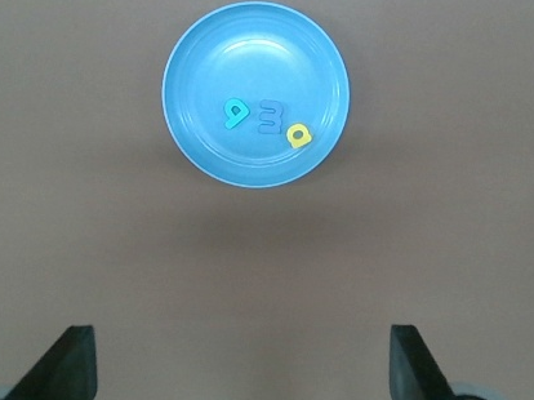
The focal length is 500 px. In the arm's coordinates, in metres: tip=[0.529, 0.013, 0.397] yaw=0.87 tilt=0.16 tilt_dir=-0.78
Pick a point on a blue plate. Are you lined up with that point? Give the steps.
Blue plate: pixel (256, 84)
Going straight down, the gripper lands at: (270, 116)
Gap right in the image: about -0.016 m
Gap up in the image: about 0.034 m
Image right, in the arm's axes = (cos(yaw), sin(yaw)) = (cos(0.87), sin(0.87)) = (0.645, 0.764)
Image up, in the arm's axes = (-sin(yaw), cos(yaw)) = (-0.764, 0.645)
Move = gap right * image right + gap up * image up = -0.016 * (0.645, 0.764) + 0.034 * (-0.764, 0.645) = (-0.036, 0.010) m
Goal = tip + move = (0.529, 0.013) + (-0.036, 0.010) = (0.493, 0.023) m
Length of the move = sqrt((-0.036)^2 + 0.010^2) = 0.037 m
Lined up (within 0.02 m)? 0.037 >= 0.02, so no
